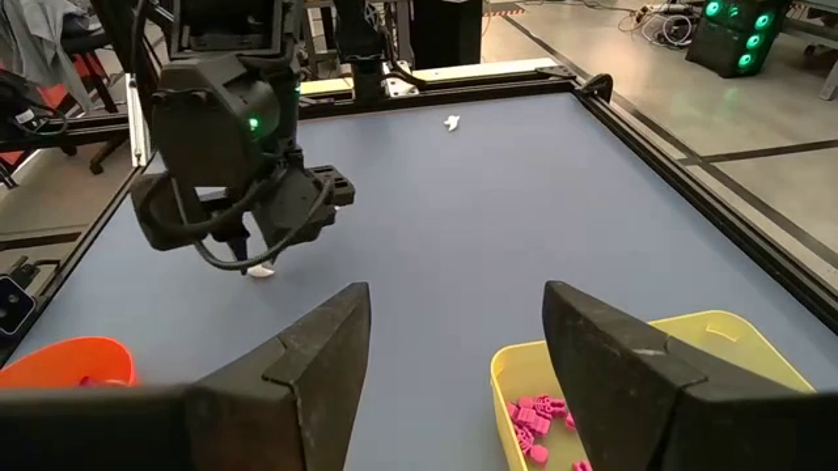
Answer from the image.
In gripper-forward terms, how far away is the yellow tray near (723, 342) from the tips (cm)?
16.6 centimetres
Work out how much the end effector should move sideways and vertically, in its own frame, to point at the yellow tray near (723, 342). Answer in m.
right: 0.213 metres, down: 0.128 metres
